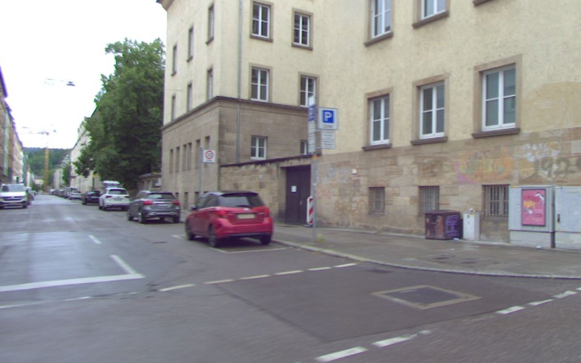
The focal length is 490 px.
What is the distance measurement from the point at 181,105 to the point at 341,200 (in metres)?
21.1

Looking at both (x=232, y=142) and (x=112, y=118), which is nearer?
(x=232, y=142)

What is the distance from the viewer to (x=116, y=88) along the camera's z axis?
51152 millimetres

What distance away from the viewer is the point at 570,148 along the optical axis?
11.4 meters

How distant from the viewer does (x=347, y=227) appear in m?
18.6

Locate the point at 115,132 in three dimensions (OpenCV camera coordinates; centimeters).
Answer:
(-1682, -458, 4912)

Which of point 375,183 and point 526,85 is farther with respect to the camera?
point 375,183

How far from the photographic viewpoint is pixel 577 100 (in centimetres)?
1129

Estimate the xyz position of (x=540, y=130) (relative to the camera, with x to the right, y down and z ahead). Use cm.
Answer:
(639, -126, 1209)

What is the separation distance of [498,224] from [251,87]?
19.5 metres

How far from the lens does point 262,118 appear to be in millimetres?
29785

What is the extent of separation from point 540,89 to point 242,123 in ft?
63.7

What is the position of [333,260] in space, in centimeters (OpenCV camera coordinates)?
(92, 162, 1032)

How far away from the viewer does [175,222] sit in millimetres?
22678

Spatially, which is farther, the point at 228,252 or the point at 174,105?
the point at 174,105

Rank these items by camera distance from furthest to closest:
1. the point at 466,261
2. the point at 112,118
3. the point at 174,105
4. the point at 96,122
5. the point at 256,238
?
the point at 96,122, the point at 112,118, the point at 174,105, the point at 256,238, the point at 466,261

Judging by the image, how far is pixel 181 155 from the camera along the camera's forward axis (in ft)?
118

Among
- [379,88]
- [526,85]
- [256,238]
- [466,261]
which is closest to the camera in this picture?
[466,261]

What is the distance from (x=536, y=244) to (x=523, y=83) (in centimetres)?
410

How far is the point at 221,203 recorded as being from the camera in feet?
43.0

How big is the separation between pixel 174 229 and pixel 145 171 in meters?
36.9

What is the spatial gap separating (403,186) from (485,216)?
3289mm

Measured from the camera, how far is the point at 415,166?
15.7m
